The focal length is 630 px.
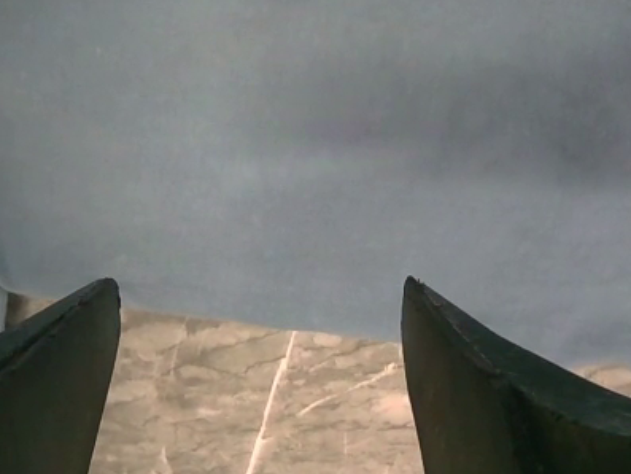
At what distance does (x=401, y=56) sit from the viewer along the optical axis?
0.18m

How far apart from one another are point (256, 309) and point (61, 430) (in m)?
0.12

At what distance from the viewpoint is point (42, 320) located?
11.3 centimetres

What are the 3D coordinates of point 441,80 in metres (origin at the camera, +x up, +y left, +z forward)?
(0.046, -0.037, 0.186)

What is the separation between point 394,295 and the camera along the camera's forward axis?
0.725 feet

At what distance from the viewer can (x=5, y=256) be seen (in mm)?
226

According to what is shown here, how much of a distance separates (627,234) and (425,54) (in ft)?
0.28

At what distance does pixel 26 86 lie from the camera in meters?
0.20

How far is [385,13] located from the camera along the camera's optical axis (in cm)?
17.9

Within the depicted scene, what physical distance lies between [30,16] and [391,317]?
0.16 m

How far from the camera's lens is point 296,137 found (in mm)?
198

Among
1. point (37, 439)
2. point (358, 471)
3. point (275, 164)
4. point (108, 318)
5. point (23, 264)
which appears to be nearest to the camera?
point (37, 439)

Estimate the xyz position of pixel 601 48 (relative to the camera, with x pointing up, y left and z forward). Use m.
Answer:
(0.053, -0.080, 0.178)

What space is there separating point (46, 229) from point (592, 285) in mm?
190

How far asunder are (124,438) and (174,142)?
14.0 centimetres

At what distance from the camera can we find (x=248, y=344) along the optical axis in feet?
0.78

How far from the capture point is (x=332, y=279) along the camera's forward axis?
220mm

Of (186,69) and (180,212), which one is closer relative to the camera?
(186,69)

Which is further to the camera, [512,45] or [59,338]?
[512,45]

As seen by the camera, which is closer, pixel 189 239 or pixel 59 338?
pixel 59 338

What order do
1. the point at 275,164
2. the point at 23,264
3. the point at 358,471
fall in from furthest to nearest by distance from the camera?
the point at 358,471 → the point at 23,264 → the point at 275,164

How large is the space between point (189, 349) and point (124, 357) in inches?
1.13

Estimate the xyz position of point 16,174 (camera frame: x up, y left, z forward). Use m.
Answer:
(0.022, 0.105, 0.213)
